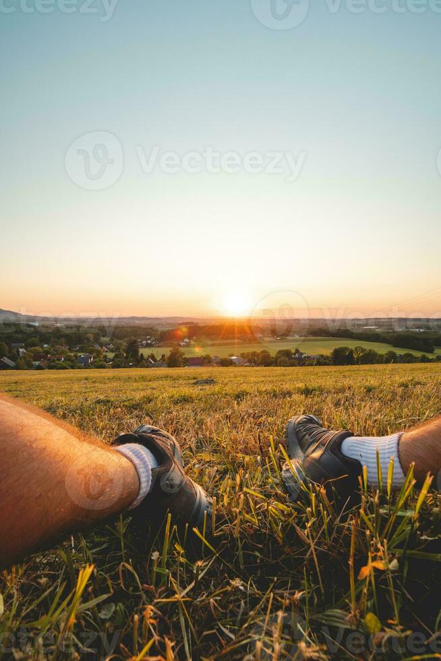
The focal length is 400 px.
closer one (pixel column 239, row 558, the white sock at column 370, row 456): pixel column 239, row 558
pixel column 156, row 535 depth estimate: 674 millimetres
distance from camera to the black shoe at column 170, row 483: 714 millimetres
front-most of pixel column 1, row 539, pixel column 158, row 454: pixel column 1, row 539
